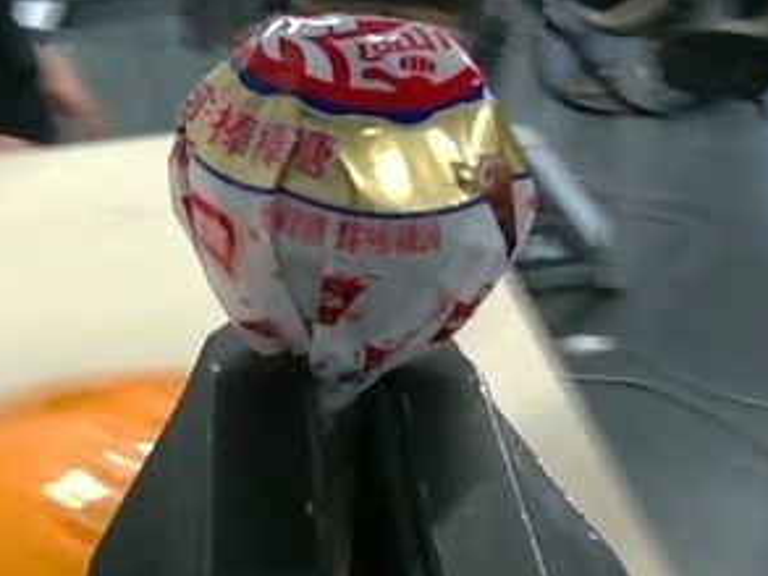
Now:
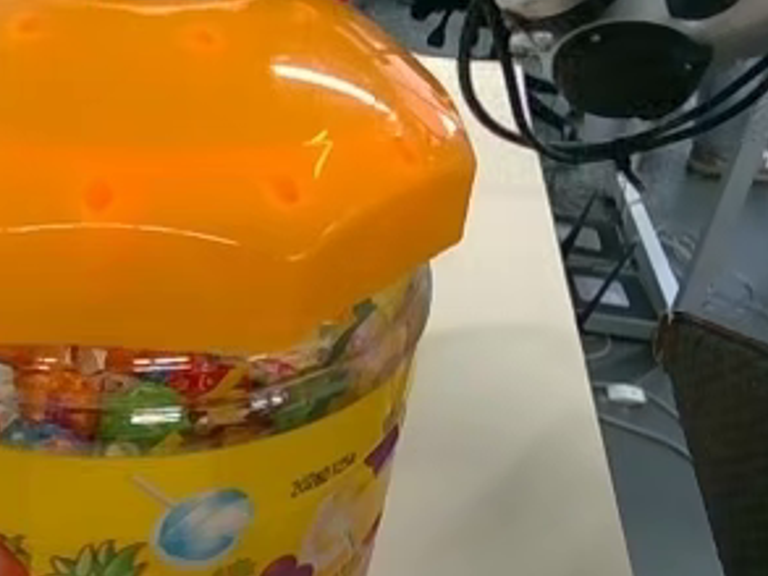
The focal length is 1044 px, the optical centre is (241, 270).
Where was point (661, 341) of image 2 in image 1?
on the gripper
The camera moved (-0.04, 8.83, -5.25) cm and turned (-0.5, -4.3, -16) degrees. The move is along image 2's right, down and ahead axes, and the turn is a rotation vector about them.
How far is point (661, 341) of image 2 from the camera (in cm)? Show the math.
In image 1: it moves with the camera, so can't triangulate
Estimated depth ≈ 10.8 cm
